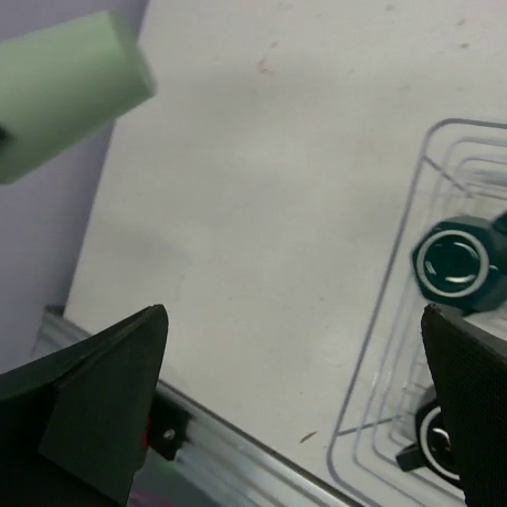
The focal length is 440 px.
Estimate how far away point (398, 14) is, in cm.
49.9
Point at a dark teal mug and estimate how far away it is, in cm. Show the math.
Position in the image: (466, 259)
Edges: (476, 217), (501, 303)
Size in the image = sqrt((501 - 476)^2 + (303 - 217)^2) = 90 px
Actual size: about 6.3 cm
Depth = focal length * actual size / size in the image = 440 * 6.3 / 90 = 30.8 cm
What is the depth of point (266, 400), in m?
0.525
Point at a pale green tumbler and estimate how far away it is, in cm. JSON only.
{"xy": [51, 84], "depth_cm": 26.4}
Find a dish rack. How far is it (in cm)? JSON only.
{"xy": [478, 167], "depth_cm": 43.0}
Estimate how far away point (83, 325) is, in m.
0.733
